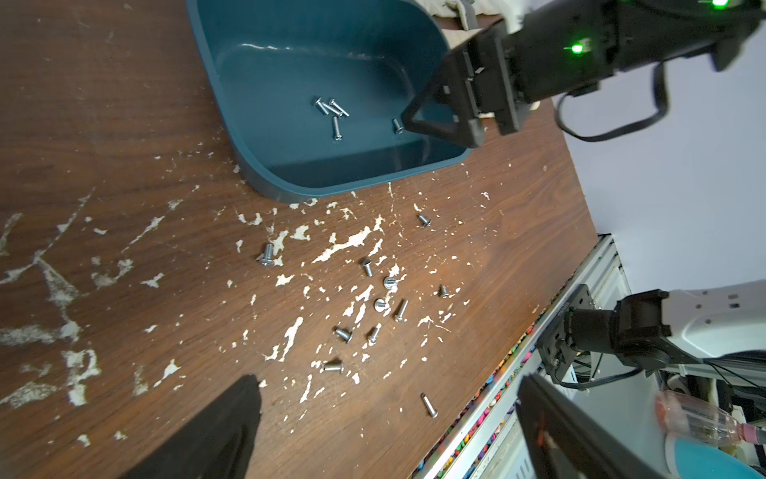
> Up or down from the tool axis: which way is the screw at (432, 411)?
down
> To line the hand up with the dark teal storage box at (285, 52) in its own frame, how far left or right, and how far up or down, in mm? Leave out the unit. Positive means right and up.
(-96, +119)
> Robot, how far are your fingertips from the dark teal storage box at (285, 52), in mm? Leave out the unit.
286
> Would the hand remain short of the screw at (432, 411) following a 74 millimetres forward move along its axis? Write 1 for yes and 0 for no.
1
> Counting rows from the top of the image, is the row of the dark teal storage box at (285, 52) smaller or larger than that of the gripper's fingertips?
smaller
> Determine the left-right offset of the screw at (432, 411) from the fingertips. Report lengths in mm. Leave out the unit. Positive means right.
+49
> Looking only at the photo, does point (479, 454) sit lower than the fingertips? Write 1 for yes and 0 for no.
1
